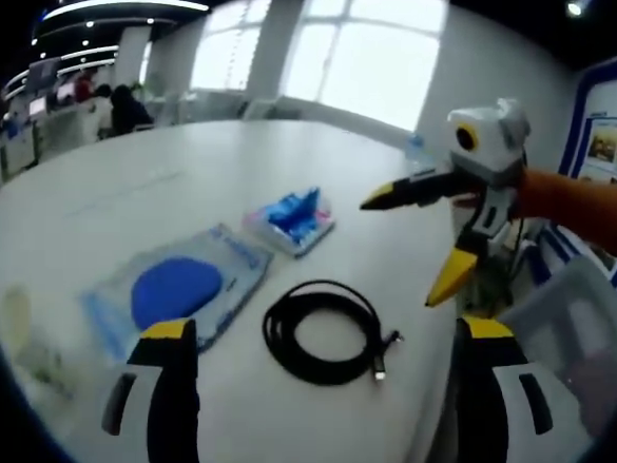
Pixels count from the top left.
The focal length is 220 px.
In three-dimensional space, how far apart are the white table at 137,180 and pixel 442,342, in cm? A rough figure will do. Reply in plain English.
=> A string stretched from the white table at 137,180 to pixel 442,342 would measure 60 cm.
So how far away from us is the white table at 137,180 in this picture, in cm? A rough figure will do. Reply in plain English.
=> Along the camera's viewing axis, the white table at 137,180 is 37 cm out.
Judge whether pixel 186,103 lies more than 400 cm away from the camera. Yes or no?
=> No.
